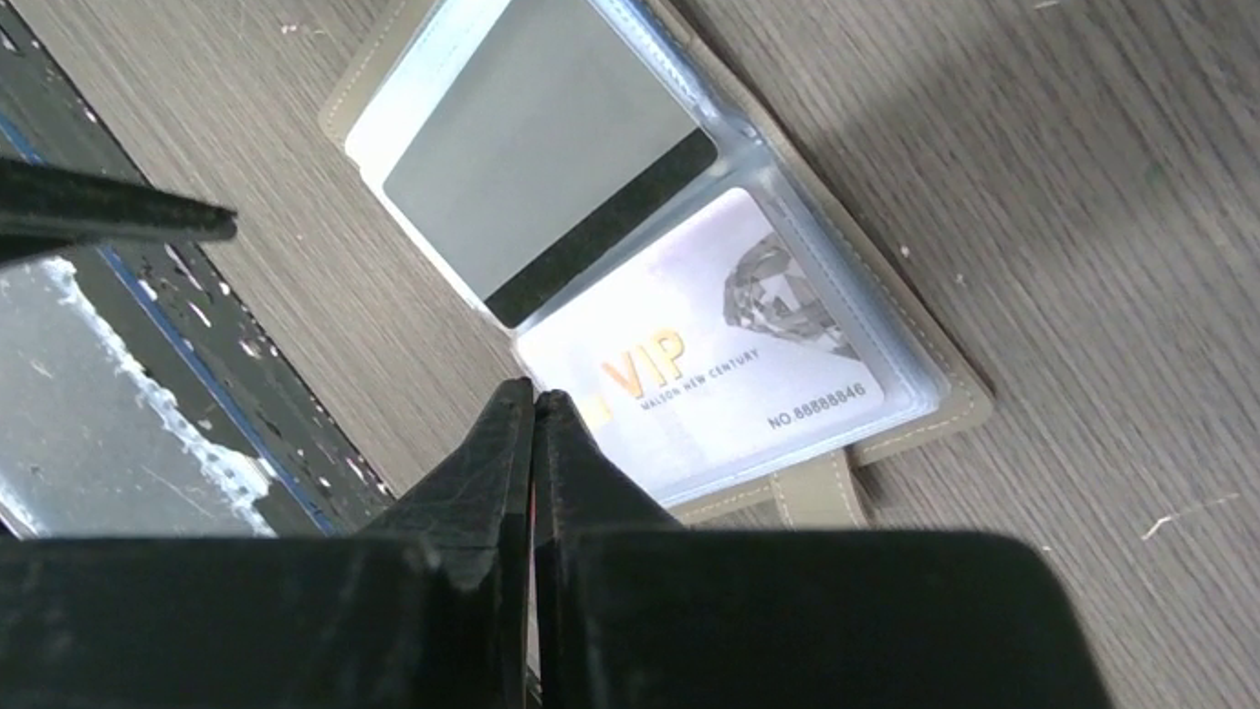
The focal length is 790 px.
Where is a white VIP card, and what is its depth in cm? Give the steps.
Pixel: (702, 357)
Edges: (627, 262), (772, 468)
Size in the image = sqrt((772 - 627)**2 + (468 - 262)**2) = 252 px
Actual size ~ 5.9 cm
Distance from the camera = focal length * actual size / size in the image = 790 * 5.9 / 252 = 18.5 cm
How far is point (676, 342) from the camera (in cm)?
18.7
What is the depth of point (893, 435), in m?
0.181
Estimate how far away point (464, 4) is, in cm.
17.5
